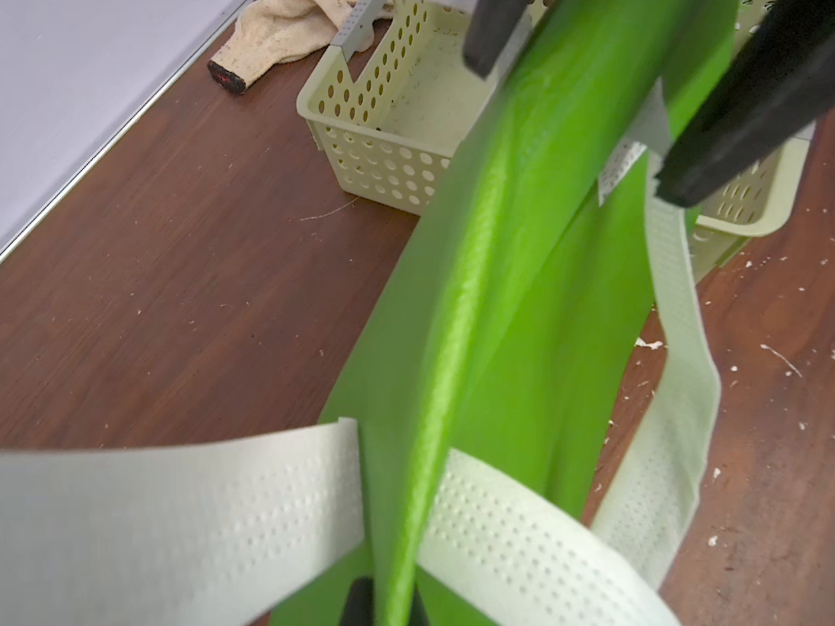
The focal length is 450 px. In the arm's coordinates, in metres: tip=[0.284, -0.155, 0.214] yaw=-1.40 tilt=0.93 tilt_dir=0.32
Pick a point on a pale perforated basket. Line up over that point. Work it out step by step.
Pale perforated basket: at (372, 151)
Where the gripper would land: (432, 570)
Offset right in the image: about -0.021 m
Offset up in the image: about 0.247 m
Image right, in the arm's axes = (cos(yaw), sin(yaw)) = (cos(-1.40), sin(-1.40)) = (0.170, -0.985)
Image up, in the arm's axes = (-sin(yaw), cos(yaw)) = (0.985, 0.170)
Move = offset right * image right + offset up * image up = -0.021 * (0.170, -0.985) + 0.247 * (0.985, 0.170) = (0.240, 0.063) m
New position = tip + move = (0.284, -0.155) + (0.240, 0.063) = (0.524, -0.092) m
Distance to move = sqrt(0.240^2 + 0.063^2) = 0.248 m
Lined up before the move (within 0.02 m)? 0.248 >= 0.02, so no
